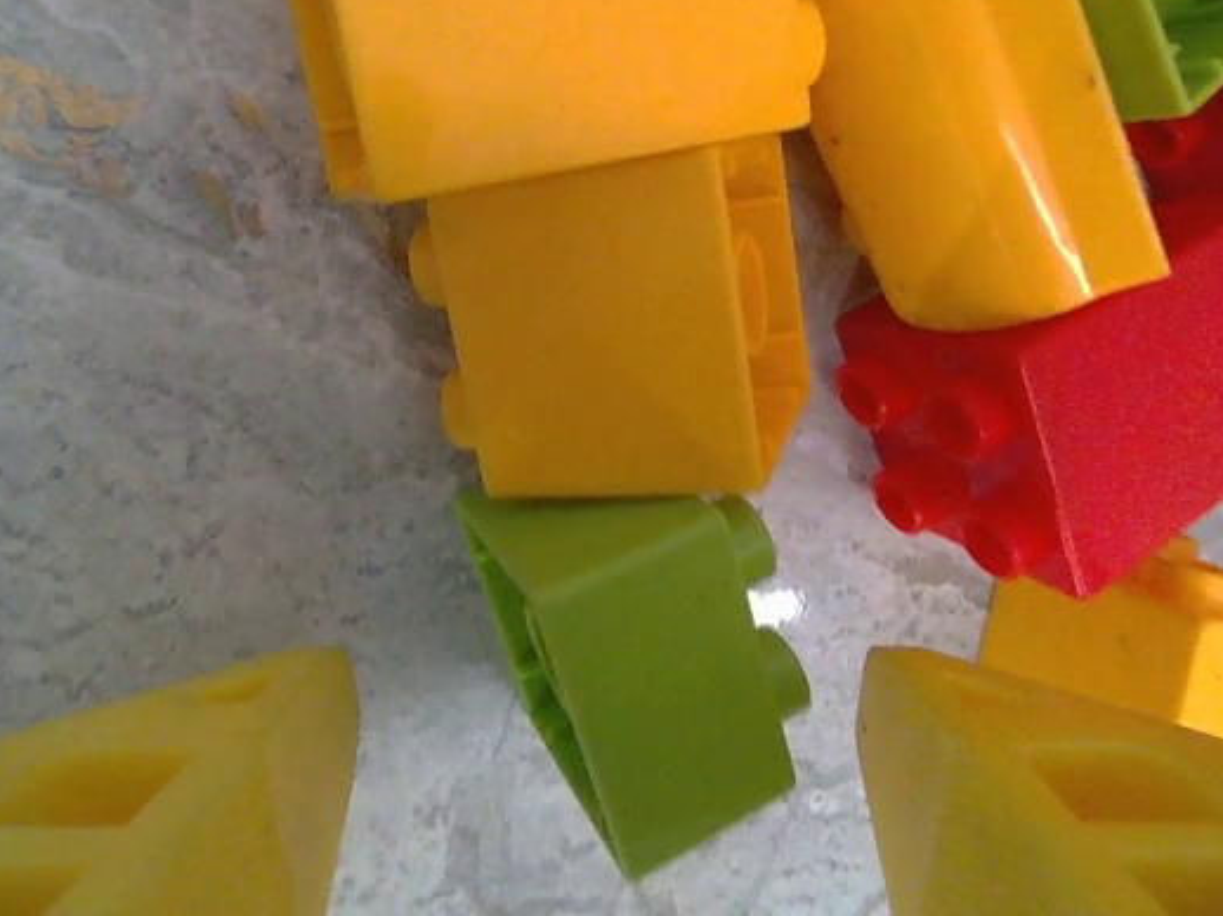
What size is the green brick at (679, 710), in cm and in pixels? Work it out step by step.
Actual size ≈ 3.3 cm
Edge pixels: (603, 501), (722, 829)
Size in pixels = √((722 − 603)² + (829 − 501)²) = 349 px
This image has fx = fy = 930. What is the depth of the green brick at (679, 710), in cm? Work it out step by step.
Depth = focal length × actual size / size in pixels = 930 × 3.3 / 349 = 8.8 cm
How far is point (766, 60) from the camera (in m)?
0.077
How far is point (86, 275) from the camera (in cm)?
9.0
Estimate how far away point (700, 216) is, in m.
0.079
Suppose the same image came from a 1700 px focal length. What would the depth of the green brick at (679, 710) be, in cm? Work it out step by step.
Depth = focal length × actual size / size in pixels = 1700 × 3.3 / 349 = 16.1 cm
